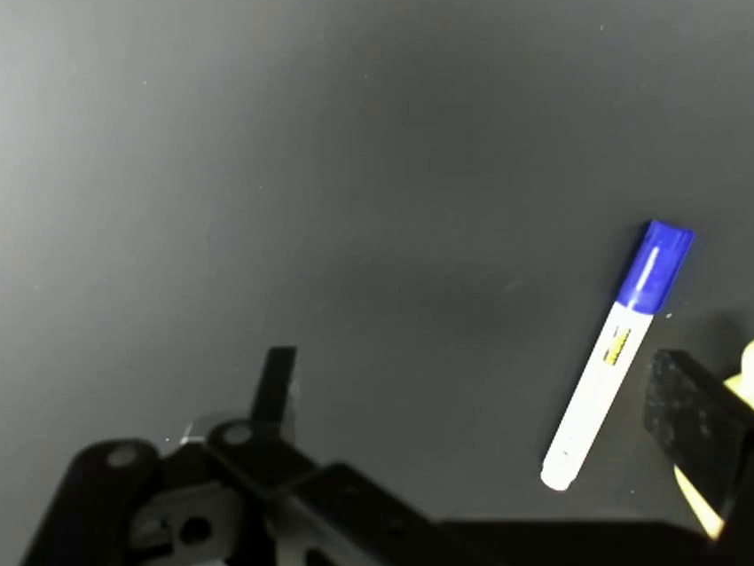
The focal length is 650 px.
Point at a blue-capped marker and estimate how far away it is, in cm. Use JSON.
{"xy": [657, 263], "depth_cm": 26.1}
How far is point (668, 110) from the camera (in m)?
0.253
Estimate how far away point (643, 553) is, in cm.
8.9
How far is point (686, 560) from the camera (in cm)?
8.8
